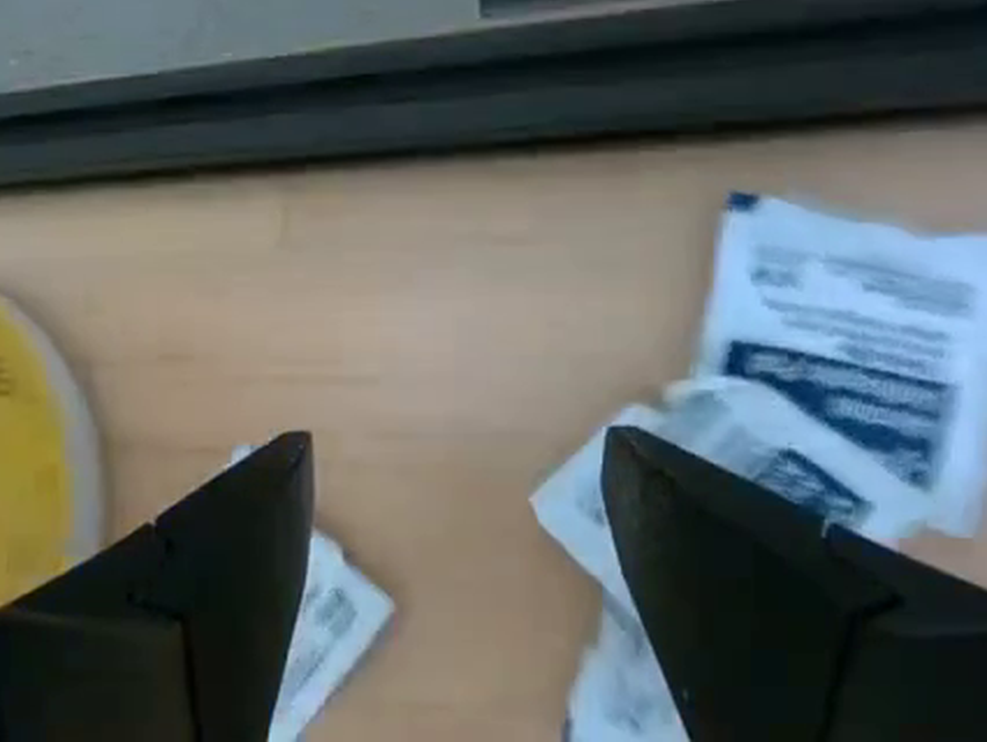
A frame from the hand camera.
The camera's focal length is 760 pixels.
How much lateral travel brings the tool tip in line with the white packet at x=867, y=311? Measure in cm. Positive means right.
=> 7.1
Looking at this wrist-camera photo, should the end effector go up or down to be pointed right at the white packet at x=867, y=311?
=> up
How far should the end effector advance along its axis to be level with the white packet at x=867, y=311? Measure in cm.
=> 2.4
